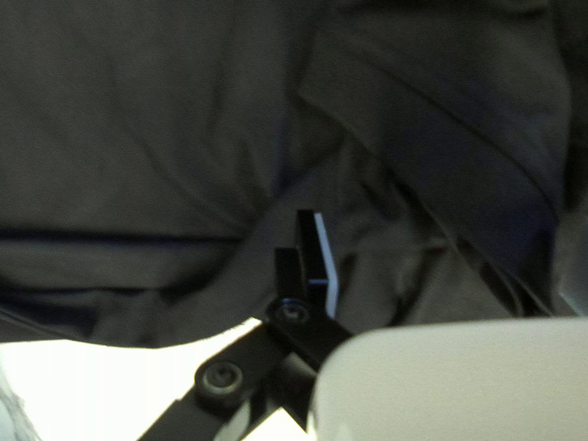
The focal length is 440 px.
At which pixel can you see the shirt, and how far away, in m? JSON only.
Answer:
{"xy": [111, 163], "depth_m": 0.256}

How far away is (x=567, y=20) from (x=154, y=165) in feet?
0.641

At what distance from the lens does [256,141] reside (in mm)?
216

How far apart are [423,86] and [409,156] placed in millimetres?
27

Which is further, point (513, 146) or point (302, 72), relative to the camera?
point (302, 72)

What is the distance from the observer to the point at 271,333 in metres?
0.101

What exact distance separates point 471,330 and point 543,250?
0.362 ft

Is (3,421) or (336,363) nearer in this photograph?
(336,363)

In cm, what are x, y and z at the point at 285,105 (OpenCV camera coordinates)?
(-0.4, -5.3, 20.5)

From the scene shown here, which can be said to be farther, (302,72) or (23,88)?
(23,88)

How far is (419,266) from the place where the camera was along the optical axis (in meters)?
0.207

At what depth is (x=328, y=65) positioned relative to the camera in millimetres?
190

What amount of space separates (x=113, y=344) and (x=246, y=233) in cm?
11.7

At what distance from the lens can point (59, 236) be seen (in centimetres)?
28.5

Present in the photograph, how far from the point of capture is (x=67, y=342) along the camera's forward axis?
1.056 ft

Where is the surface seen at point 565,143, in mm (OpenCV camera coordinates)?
(96, -27, 165)

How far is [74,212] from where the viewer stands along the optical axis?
0.276 meters

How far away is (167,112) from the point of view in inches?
9.16
